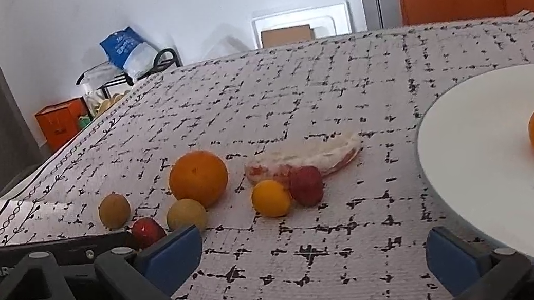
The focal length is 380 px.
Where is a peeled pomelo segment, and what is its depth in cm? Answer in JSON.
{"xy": [331, 154], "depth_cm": 26.2}
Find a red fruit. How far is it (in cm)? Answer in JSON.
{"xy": [306, 180], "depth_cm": 23.8}
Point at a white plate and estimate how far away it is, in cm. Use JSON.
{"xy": [480, 163], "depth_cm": 22.1}
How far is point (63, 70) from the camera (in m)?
2.091
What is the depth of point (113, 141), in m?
0.409
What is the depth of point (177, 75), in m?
0.573
